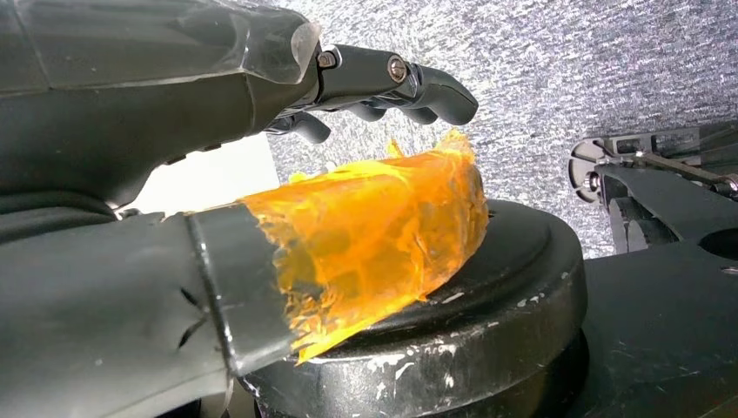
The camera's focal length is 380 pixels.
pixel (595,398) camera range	94mm.
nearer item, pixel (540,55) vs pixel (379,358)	Pixel (379,358).
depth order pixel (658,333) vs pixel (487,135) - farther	Pixel (487,135).
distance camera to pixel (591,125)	502mm.
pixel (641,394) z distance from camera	93mm.
